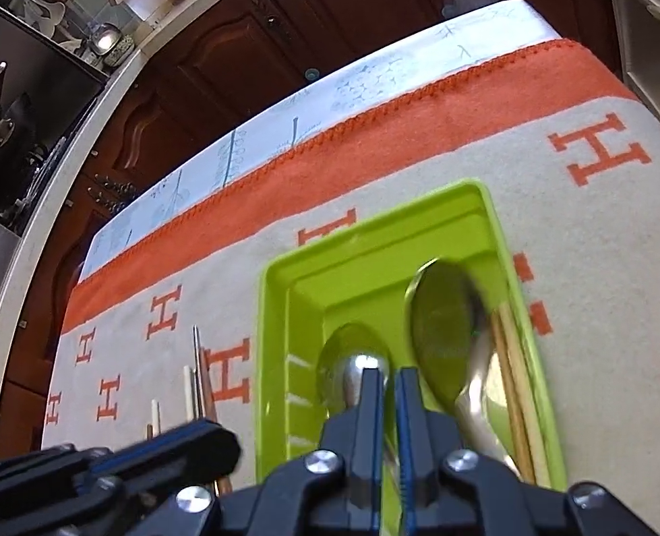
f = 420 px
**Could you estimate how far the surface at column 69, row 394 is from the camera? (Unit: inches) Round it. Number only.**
16

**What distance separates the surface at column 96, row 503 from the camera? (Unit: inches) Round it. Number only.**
3

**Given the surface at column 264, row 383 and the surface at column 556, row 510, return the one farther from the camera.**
surface at column 264, row 383

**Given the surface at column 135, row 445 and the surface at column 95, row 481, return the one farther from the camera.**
surface at column 135, row 445

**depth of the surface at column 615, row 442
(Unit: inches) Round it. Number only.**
5

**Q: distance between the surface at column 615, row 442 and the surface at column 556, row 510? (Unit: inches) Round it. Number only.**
4

